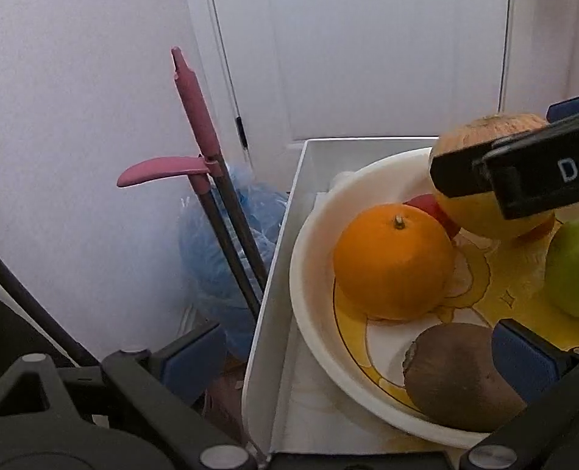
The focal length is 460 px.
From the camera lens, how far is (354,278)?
0.210m

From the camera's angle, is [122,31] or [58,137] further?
[122,31]

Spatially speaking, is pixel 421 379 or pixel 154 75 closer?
pixel 421 379

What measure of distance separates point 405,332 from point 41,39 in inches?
26.74

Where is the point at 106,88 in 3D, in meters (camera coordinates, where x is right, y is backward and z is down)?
(-0.353, -0.780, -0.269)

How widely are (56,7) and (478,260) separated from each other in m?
0.724

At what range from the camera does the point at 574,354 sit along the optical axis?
88 millimetres

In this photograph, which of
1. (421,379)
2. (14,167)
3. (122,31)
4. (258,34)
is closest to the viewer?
(421,379)

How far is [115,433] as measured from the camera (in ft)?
0.220

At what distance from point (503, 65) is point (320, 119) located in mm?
534

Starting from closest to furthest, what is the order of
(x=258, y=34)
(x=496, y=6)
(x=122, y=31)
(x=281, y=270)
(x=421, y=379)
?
(x=421, y=379) → (x=281, y=270) → (x=122, y=31) → (x=496, y=6) → (x=258, y=34)

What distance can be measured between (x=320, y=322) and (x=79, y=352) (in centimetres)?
31.9

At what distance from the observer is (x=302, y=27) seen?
1.081 metres

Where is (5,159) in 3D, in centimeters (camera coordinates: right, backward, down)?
(-40.8, -55.0, -10.2)

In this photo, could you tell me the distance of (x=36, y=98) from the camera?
23.72 inches

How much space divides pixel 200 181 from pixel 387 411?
35.4 centimetres

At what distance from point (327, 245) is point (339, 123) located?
3.544 ft

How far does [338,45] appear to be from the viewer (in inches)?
43.38

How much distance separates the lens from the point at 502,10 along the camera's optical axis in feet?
3.068

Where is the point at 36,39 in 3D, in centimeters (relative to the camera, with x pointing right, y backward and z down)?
(-40.3, -57.9, -29.2)

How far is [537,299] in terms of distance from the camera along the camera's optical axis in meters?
0.219

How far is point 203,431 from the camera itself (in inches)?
2.78

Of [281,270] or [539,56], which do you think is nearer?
[281,270]
